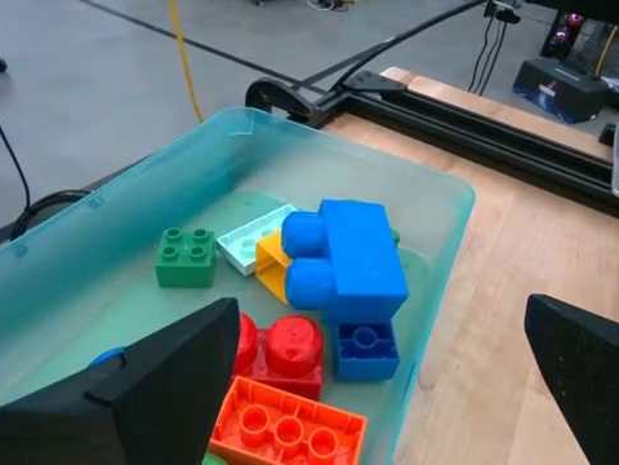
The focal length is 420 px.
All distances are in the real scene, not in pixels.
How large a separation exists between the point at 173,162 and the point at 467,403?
22.9 cm

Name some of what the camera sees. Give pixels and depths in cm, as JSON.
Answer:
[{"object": "teal tray", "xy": [341, 165], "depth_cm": 29.9}]

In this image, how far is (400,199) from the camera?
291mm

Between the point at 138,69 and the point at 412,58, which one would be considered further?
the point at 412,58

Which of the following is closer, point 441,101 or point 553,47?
point 441,101

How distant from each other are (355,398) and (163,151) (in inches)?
7.28

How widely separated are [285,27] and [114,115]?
5.672 feet

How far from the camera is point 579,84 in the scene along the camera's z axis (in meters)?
2.392

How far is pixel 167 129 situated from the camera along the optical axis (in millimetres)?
1993

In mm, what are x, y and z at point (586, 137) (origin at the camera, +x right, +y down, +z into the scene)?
(337, -116, 482)

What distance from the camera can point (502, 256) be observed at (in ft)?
1.029

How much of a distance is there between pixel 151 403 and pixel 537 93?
10.243 feet

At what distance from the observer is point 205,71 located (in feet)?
8.283

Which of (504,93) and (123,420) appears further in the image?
(504,93)

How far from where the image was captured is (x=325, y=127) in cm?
43.8

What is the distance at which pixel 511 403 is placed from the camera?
0.733 ft

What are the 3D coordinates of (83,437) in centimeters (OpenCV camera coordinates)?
(-2.9, 2.6, 5.5)

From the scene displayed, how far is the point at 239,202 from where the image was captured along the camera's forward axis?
331 mm
